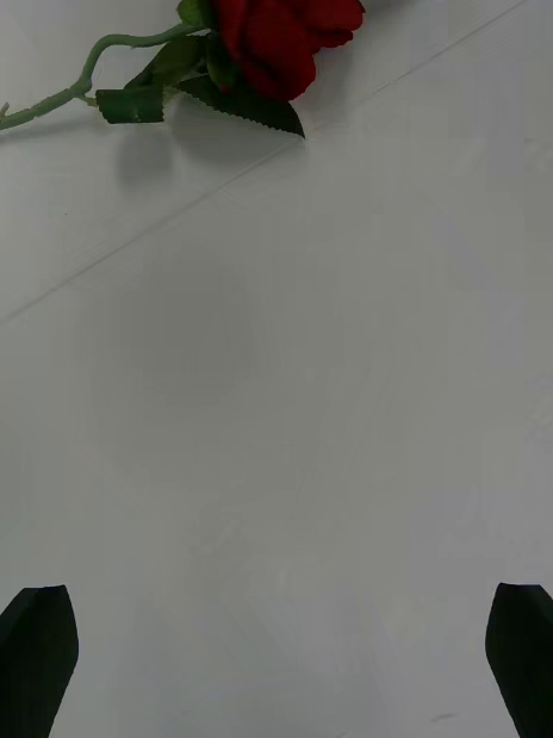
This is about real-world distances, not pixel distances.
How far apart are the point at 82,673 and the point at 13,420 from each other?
0.508 ft

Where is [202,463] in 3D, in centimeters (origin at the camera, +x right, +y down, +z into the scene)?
(-4.0, 5.0, 25.0)

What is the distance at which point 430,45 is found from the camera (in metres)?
0.22

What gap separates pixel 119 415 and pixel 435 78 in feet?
0.77

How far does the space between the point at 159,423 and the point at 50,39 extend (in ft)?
0.76

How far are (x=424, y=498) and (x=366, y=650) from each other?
0.08 meters

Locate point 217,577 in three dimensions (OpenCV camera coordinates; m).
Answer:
(-0.032, 0.112, 0.250)

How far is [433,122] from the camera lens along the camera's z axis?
220mm

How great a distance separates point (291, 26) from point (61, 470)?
252 millimetres

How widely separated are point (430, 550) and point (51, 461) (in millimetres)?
214

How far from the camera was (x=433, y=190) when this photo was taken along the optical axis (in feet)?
0.72

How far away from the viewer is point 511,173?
212 millimetres

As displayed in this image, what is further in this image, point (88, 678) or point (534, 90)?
point (88, 678)

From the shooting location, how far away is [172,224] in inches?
9.88

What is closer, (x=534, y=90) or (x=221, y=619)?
(x=534, y=90)

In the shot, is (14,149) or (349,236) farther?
(14,149)

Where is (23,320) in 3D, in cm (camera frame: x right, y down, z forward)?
(-15.0, -2.9, 27.4)

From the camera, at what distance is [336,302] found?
9.13 inches

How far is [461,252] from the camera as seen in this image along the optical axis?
0.22 m

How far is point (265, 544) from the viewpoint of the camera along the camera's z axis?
24.3 cm

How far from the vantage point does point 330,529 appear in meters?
0.23
